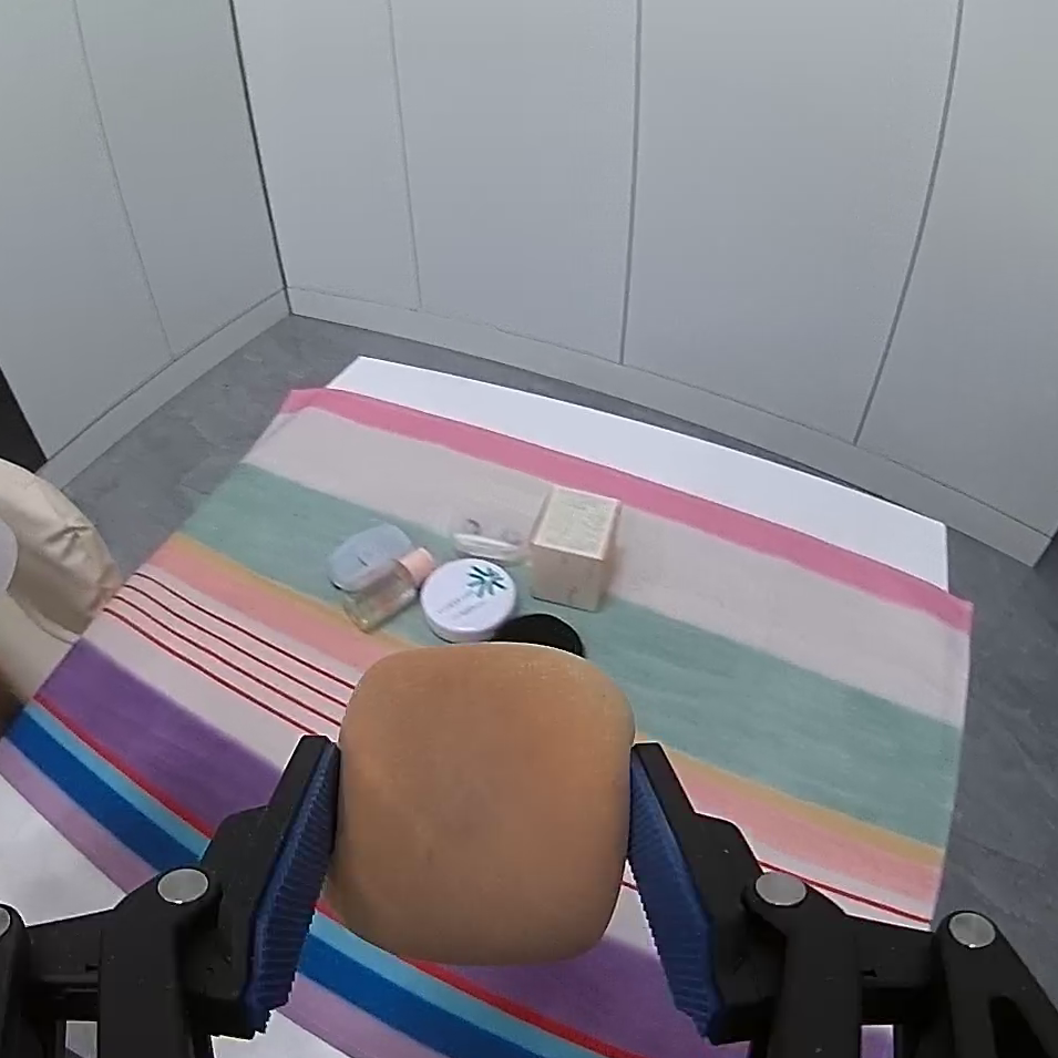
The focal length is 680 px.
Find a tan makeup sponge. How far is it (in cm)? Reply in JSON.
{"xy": [482, 792], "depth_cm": 10.6}
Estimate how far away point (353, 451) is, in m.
0.523
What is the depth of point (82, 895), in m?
0.304
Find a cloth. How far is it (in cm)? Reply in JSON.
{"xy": [748, 681], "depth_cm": 37.3}
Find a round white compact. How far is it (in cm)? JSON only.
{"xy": [471, 601], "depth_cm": 40.4}
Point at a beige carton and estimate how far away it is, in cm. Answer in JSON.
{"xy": [576, 548], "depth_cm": 38.0}
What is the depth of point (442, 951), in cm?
10.2
